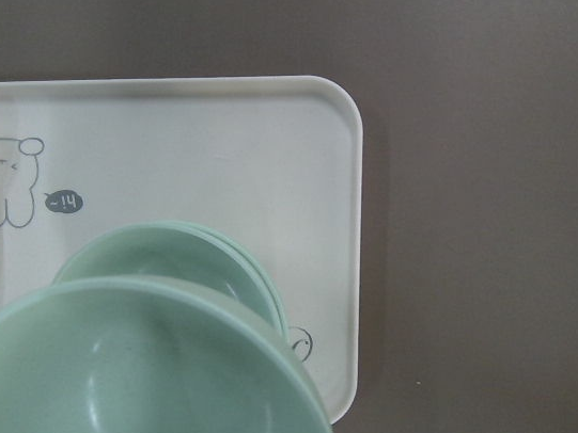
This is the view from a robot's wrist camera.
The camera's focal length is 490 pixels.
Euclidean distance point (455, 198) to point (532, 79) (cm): 8
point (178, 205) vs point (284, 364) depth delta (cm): 13
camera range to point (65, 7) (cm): 33
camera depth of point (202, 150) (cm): 32
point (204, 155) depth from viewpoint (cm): 32
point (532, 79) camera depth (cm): 29
